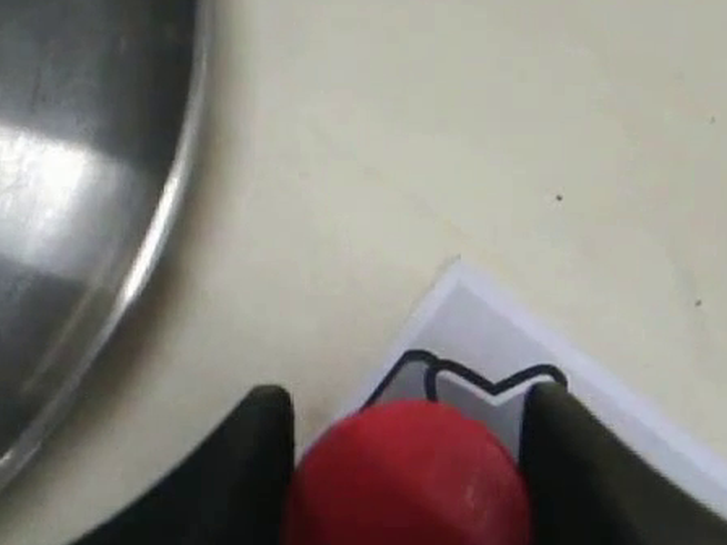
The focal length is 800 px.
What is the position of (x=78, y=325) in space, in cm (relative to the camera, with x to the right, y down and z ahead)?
(-5.6, 1.0, 15.9)

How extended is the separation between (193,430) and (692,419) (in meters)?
0.100

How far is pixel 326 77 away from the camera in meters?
0.176

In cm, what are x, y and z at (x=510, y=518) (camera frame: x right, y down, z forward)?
(1.9, 3.2, 10.4)

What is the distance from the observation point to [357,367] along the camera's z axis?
0.165 metres

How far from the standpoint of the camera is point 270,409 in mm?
104

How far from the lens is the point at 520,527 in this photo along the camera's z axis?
0.105m

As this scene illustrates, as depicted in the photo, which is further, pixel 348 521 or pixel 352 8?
pixel 352 8

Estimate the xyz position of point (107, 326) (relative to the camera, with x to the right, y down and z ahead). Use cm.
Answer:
(-4.9, 1.0, 15.6)

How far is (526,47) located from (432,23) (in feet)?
0.071

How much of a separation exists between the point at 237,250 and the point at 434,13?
0.226ft

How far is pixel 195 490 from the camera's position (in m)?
0.083

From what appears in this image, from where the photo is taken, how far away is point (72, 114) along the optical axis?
173 mm

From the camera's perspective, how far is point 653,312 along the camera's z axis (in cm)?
16.5

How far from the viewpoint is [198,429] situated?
6.44 inches

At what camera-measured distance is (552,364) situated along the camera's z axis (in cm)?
16.3

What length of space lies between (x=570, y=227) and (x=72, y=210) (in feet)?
0.343

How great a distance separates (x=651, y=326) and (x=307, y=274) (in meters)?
0.072

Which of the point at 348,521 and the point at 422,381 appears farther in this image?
the point at 422,381

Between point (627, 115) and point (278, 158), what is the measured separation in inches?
3.01
